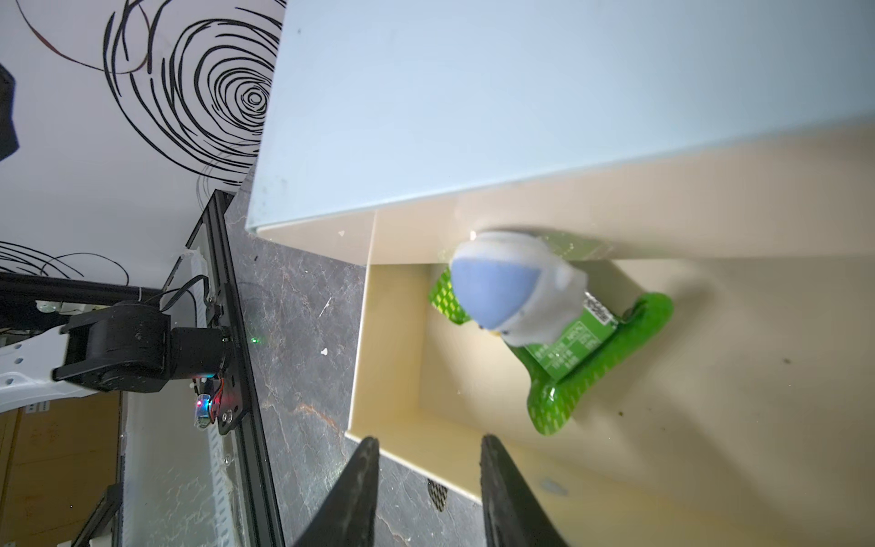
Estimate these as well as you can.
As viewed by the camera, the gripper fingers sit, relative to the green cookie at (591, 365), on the left.
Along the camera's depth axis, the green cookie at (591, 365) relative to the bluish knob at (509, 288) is farther.
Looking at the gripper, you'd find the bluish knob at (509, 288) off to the right in this shot.
